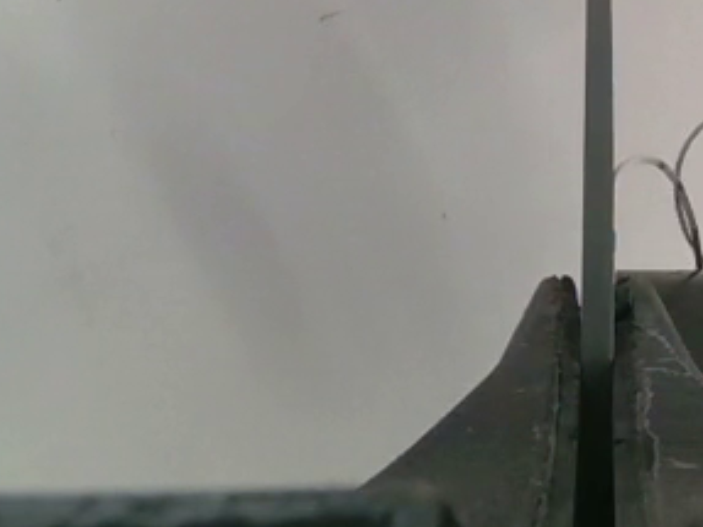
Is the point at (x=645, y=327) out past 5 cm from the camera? yep
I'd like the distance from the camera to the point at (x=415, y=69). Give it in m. 0.484 m
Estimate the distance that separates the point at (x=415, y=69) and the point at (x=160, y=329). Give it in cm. 15.5 cm
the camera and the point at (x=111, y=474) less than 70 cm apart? yep
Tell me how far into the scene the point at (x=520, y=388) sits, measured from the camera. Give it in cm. 10.2 cm
